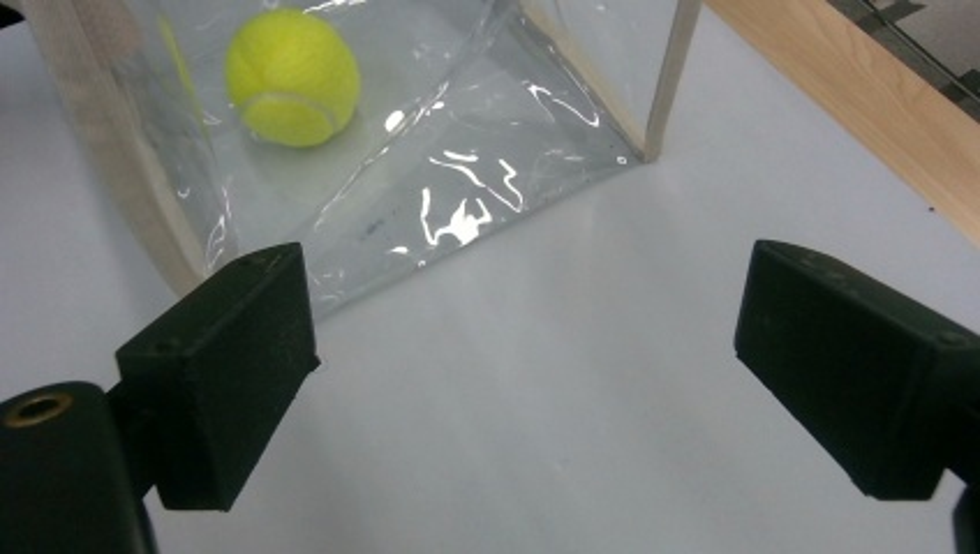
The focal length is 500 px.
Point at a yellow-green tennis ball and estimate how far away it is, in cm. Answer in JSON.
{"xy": [290, 77], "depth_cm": 23.6}
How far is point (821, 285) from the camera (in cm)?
7.9
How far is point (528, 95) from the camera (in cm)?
29.8
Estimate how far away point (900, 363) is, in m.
0.067
